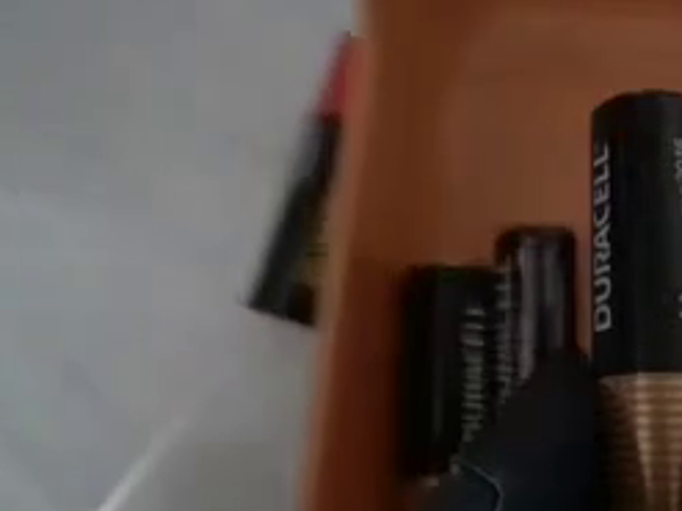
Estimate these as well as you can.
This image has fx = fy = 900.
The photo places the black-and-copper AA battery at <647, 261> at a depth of 9.1 centimeters.
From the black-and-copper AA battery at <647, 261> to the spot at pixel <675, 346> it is 0.9 centimeters.
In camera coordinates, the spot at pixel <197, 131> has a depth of 16.7 centimeters.
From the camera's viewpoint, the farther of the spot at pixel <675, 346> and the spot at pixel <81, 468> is the spot at pixel <81, 468>.
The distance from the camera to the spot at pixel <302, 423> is 15.7 centimeters.
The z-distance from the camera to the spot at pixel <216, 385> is 16.0 centimeters.
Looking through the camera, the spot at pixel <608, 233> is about 9.5 centimeters away.
